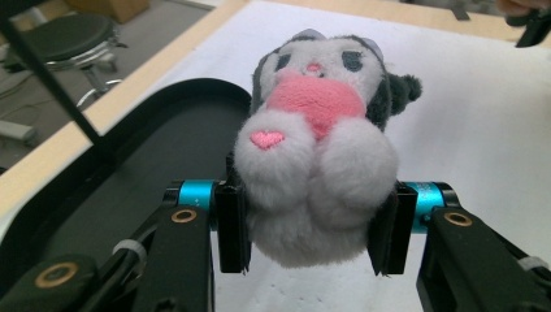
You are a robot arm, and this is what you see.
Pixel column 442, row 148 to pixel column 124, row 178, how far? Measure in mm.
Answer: 352 millimeters
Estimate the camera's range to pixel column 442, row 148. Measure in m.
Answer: 0.307 meters
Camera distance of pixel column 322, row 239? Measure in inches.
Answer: 3.0 inches
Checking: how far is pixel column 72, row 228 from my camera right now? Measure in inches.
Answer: 11.0 inches
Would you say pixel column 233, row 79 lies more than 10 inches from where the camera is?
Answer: yes
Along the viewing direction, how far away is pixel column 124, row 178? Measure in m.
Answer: 0.311 meters
